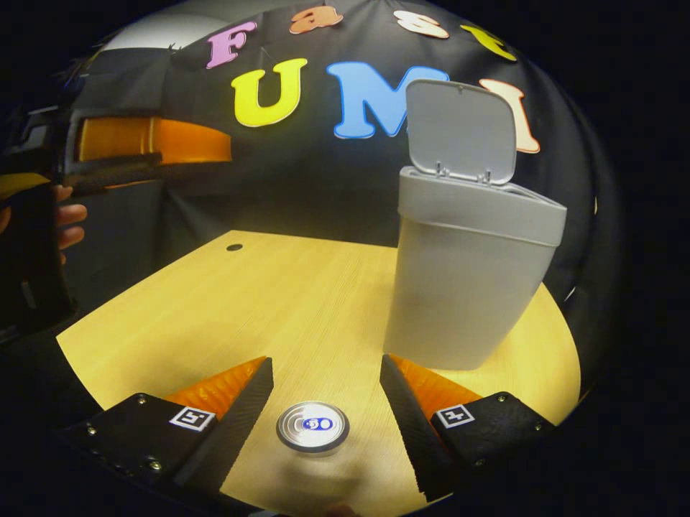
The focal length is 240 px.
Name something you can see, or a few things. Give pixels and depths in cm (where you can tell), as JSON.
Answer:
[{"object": "open bin", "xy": [469, 287], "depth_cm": 21.6}, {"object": "upright pop can", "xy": [313, 426]}, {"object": "bare light-wood desktop", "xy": [275, 301], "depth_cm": 41.2}]

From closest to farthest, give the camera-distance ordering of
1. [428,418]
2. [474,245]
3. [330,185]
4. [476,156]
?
[428,418], [474,245], [476,156], [330,185]

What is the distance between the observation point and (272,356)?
29.5 centimetres

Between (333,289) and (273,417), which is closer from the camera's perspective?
(273,417)

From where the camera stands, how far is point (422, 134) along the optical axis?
30.4 cm

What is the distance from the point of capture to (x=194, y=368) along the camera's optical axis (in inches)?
9.70

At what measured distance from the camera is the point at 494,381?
248mm

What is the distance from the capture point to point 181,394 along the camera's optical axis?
0.070 m

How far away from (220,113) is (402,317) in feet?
2.750

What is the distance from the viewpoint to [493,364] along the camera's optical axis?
28.0 centimetres

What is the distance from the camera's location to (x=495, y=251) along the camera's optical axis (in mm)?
185

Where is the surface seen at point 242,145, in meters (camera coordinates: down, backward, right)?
(-0.412, -0.592, -0.314)

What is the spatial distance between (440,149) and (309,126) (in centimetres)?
40.3

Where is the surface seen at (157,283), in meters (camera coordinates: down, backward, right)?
(0.066, -0.422, -0.460)

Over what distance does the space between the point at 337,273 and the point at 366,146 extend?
38.4 cm

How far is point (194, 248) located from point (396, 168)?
2.560 ft

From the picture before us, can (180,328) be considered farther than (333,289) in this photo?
No

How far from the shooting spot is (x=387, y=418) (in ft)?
0.694
